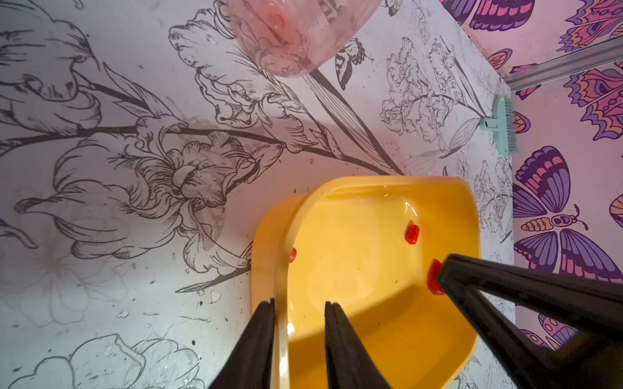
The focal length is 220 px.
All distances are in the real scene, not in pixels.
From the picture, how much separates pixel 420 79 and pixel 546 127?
479mm

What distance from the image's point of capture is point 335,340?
0.229ft

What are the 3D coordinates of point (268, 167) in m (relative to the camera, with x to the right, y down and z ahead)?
(-0.025, -0.017, 0.166)

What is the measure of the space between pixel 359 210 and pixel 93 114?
0.195 m

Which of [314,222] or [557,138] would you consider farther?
[557,138]

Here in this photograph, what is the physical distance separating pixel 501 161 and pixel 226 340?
615 mm

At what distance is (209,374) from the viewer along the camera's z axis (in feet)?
0.456

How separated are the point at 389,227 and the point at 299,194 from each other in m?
0.115

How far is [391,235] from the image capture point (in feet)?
0.770

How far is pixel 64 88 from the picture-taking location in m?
0.107

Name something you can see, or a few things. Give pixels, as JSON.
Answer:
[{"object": "storage box", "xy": [266, 242]}]

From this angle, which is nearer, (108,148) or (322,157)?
(108,148)

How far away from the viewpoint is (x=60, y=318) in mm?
103

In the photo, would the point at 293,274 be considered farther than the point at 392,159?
No

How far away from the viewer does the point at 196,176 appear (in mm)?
138

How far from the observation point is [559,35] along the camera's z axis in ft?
1.449

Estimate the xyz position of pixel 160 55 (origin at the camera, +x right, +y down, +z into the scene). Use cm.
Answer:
(-8.4, -7.6, 13.0)

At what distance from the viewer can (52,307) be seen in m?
0.102
